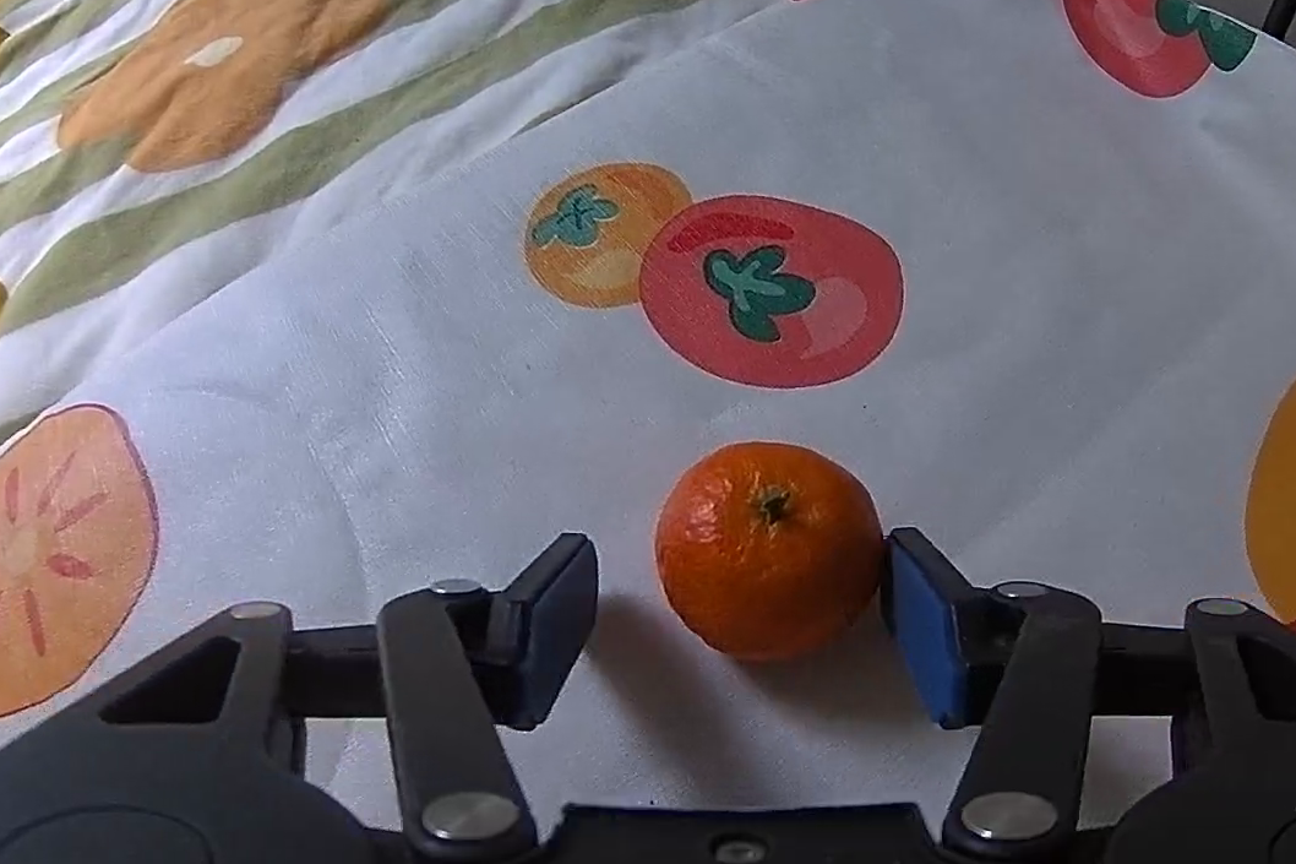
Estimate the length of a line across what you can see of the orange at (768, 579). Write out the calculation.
True span ≈ 3.6 cm
Opposite edges: (768, 443), (768, 659)
Apparent span = 659 − 443 = 216 px
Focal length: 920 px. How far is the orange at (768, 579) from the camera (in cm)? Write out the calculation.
Distance from the camera = focal length × true span ÷ apparent span = 920 × 3.6 ÷ 216 = 15.3 cm
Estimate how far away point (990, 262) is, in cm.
21.4
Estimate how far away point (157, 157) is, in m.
0.523
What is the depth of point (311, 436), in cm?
18.6
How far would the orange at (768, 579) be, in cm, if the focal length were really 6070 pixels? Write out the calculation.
Distance from the camera = focal length × true span ÷ apparent span = 6070 × 3.6 ÷ 216 = 101.2 cm
